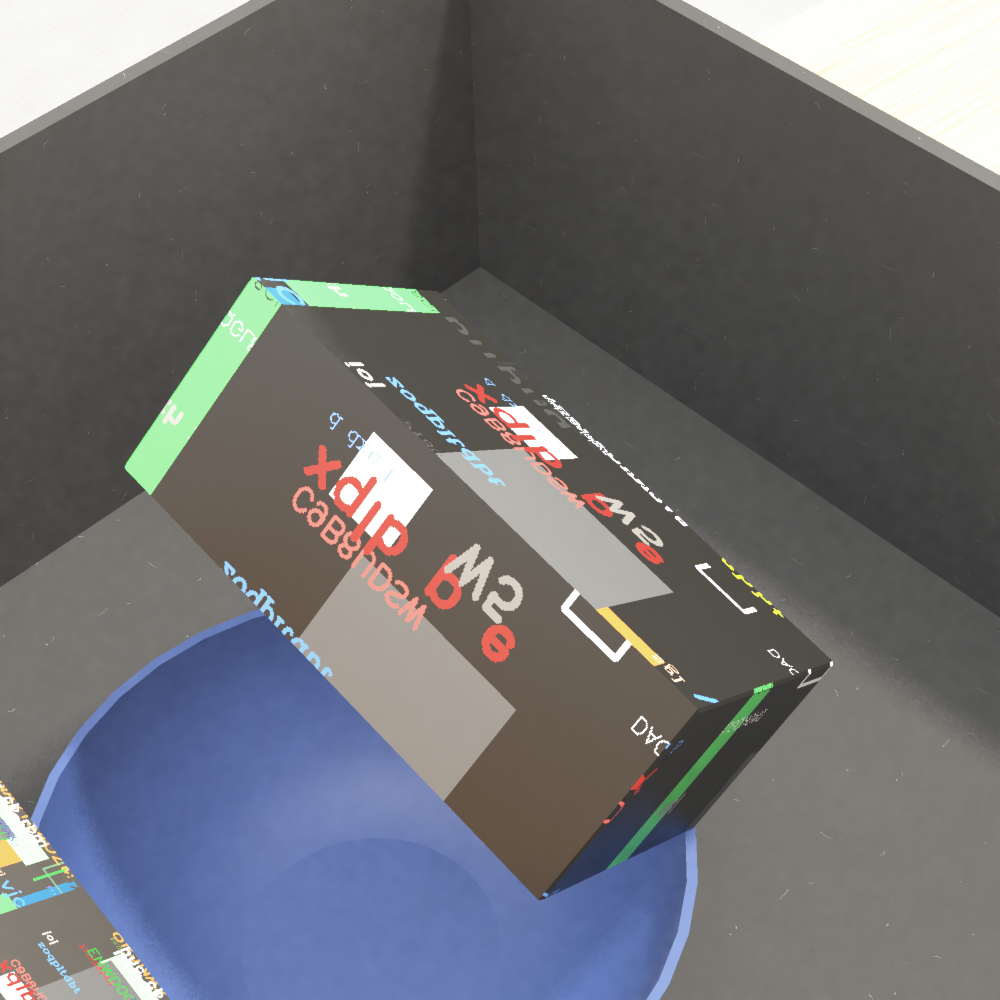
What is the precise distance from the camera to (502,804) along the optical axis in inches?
20.79

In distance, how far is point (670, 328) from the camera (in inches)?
30.68

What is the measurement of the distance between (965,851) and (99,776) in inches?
10.42

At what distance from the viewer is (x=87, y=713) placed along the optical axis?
71.1 centimetres

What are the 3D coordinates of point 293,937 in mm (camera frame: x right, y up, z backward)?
(-62, -131, -648)

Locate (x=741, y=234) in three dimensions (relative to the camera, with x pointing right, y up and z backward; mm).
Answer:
(80, 88, -719)

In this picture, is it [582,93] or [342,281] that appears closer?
[582,93]

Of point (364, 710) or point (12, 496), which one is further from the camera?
point (12, 496)

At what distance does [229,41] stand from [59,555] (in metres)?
0.192

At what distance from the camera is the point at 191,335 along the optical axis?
0.749 m

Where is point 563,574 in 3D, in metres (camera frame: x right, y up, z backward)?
(0.015, -0.018, -0.519)

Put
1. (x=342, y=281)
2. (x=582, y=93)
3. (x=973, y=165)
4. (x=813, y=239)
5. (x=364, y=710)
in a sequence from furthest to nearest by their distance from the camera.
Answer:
(x=342, y=281) → (x=582, y=93) → (x=813, y=239) → (x=973, y=165) → (x=364, y=710)

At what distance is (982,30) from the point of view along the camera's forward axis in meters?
0.957

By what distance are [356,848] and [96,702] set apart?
4.23 inches

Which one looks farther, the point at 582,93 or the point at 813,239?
the point at 582,93

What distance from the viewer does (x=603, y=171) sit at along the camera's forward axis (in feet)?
2.484

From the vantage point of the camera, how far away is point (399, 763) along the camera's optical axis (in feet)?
2.234

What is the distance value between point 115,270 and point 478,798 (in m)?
0.257

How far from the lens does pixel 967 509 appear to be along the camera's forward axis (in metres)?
0.710

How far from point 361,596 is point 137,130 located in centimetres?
20.9

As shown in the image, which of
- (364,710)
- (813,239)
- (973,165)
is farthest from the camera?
(813,239)

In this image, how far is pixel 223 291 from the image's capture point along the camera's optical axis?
74.9 centimetres

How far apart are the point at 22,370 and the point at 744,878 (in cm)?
28.0
